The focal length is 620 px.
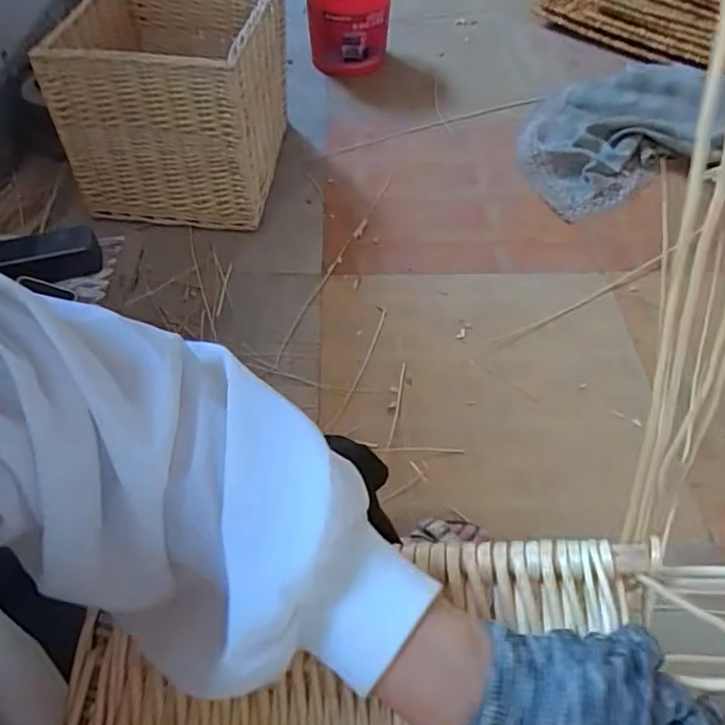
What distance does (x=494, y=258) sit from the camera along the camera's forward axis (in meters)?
1.430

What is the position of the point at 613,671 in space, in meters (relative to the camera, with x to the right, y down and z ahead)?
(0.110, 0.135, 0.277)

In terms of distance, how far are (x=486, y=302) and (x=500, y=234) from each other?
9.41 inches

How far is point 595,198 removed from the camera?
5.036 ft

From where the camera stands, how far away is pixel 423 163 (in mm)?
1609

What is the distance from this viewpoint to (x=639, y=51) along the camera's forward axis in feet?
6.921

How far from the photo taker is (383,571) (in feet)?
0.981

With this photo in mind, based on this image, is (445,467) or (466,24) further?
(466,24)

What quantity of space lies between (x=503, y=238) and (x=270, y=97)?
0.657 metres

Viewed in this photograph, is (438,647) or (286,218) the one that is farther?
(286,218)

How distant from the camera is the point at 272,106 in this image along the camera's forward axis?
4.959ft

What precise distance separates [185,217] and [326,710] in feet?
4.066

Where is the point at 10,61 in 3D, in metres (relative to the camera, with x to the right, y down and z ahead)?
(-0.890, -0.762, 1.524)

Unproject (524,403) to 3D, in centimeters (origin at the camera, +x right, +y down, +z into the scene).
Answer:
(29.6, 7.4, 114.5)

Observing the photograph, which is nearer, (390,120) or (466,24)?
(390,120)

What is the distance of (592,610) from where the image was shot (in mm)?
341

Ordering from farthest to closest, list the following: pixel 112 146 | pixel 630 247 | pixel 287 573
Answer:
pixel 630 247
pixel 112 146
pixel 287 573

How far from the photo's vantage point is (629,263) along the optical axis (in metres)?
1.386

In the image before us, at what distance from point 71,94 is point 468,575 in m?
1.232

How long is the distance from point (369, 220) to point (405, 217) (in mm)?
86

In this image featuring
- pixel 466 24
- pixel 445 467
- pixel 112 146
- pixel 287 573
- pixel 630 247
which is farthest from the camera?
pixel 466 24

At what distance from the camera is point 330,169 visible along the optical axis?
1.566 meters

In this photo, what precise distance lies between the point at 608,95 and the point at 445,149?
531 millimetres
